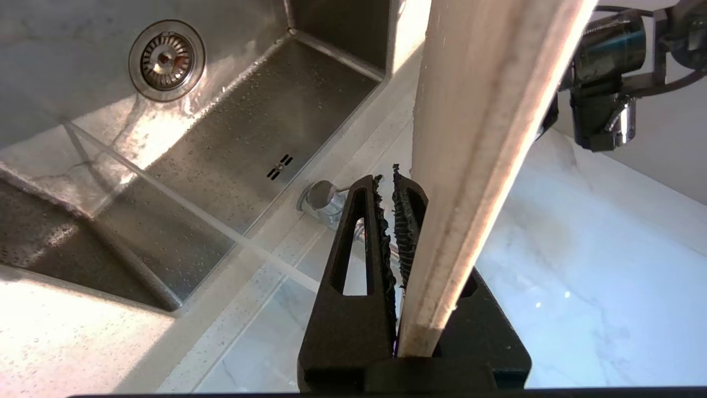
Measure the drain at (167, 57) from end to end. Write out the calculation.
True size ≈ 11.3 cm
Endpoints: (145, 95), (187, 25)
Apparent size = √((187 − 145)² + (95 − 25)²) = 82 px
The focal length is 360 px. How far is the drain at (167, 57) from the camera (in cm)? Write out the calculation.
Distance from the camera = focal length × true size ÷ apparent size = 360 × 11.3 ÷ 82 = 49.6 cm
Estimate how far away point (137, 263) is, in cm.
49.3
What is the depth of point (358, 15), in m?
0.561
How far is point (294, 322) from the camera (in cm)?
56.7
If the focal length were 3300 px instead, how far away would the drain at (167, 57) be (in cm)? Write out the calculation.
Distance from the camera = focal length × true size ÷ apparent size = 3300 × 11.3 ÷ 82 = 454.8 cm
